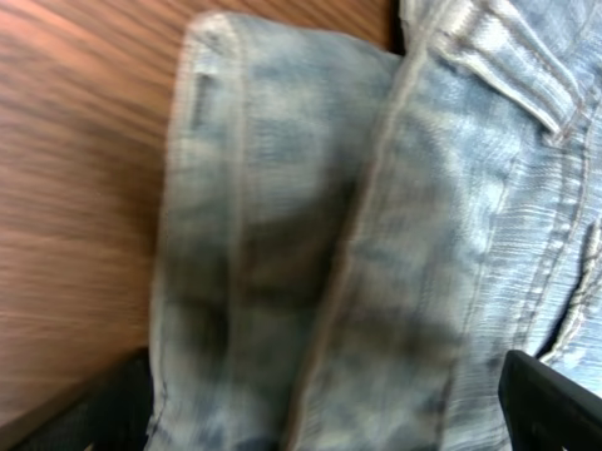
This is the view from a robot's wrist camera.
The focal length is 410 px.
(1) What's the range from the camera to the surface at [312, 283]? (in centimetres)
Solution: 11.0 centimetres
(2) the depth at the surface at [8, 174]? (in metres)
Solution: 0.079 metres
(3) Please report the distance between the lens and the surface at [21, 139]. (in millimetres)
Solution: 78 millimetres
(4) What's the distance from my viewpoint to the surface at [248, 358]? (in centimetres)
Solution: 11.0 centimetres
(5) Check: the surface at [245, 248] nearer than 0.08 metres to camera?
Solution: no
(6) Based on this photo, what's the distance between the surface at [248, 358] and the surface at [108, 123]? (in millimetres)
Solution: 67 millimetres
